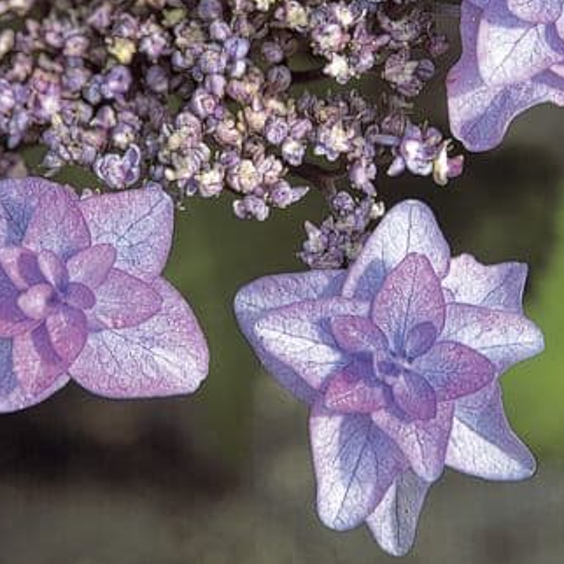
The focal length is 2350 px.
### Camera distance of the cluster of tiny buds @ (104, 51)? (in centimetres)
about 29.9 centimetres

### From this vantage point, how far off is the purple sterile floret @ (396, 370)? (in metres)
about 0.277 metres

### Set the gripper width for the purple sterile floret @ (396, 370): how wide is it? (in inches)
about 1.6 inches

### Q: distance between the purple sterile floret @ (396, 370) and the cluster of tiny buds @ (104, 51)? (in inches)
about 2.3 inches

